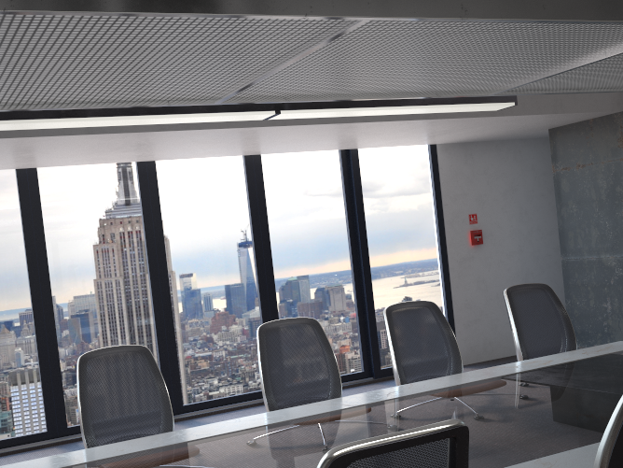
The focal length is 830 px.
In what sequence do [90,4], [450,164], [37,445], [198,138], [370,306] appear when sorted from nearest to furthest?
[90,4] → [198,138] → [37,445] → [370,306] → [450,164]

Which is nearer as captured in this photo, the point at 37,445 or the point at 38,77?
the point at 38,77

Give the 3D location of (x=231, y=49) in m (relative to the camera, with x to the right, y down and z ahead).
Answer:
(-0.28, -0.65, 2.96)

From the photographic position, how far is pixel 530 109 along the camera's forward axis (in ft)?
25.6

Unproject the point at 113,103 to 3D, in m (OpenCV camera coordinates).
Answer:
(-0.88, -0.58, 3.64)

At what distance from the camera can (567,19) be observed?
3090 millimetres

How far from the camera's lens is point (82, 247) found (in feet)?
25.3

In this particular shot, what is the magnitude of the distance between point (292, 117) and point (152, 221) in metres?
2.91

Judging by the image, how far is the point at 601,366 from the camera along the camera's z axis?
15.3ft

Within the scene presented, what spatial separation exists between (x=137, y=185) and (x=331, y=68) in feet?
15.9

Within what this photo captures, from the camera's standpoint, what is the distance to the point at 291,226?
8.78m

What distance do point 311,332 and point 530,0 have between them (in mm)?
2471

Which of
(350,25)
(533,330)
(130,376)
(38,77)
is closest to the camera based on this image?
(350,25)

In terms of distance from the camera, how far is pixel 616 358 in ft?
16.0

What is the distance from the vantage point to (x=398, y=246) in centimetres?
933

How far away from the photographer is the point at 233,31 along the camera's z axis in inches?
107

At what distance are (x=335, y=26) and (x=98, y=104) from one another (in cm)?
128

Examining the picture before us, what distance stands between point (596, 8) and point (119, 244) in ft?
18.5

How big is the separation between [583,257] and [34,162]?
5673 millimetres

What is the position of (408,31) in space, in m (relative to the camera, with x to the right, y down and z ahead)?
(0.34, -0.72, 3.03)

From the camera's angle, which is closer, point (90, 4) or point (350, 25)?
point (90, 4)

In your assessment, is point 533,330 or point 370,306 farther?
point 370,306

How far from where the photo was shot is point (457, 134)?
8758 mm
